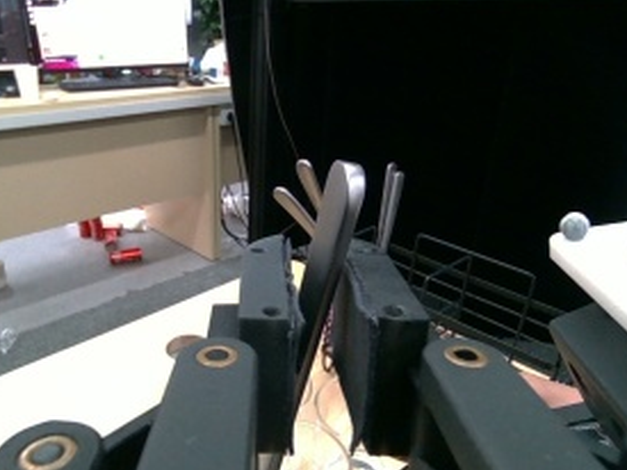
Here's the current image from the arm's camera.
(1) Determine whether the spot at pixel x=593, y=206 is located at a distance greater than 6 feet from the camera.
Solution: nope
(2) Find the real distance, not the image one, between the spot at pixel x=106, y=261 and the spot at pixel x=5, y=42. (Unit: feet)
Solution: 3.1 feet
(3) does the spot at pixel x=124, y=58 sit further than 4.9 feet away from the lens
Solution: yep
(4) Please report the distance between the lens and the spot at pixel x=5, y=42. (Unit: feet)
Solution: 5.6 feet
